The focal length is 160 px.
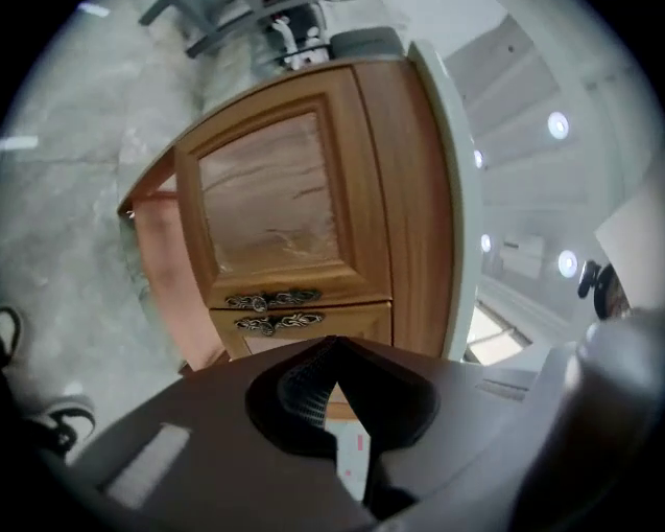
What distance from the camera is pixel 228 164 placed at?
15.4cm

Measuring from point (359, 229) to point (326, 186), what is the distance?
53 mm

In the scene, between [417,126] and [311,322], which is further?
[311,322]

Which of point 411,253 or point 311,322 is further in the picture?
point 311,322

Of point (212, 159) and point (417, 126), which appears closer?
point (417, 126)

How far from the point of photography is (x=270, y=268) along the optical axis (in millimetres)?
174

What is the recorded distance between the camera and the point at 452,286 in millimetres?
139

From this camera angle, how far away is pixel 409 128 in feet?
0.363

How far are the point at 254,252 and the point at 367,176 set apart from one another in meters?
0.148

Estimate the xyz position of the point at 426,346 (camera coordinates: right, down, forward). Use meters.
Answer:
(0.117, 0.101, 0.168)

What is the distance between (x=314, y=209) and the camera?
0.149m

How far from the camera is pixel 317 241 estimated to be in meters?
0.157

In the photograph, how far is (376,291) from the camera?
0.162 meters

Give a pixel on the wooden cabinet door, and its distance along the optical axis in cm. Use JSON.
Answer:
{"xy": [272, 199], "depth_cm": 15.4}

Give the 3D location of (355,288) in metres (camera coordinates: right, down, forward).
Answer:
(0.024, 0.024, 0.165)

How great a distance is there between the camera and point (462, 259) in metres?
0.123

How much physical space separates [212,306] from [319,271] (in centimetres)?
19.0

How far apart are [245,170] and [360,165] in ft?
0.424
